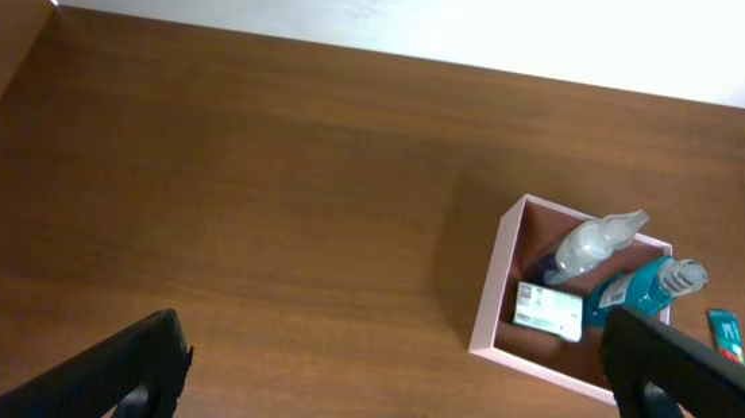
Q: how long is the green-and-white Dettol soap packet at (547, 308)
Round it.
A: I'd say 8 cm.
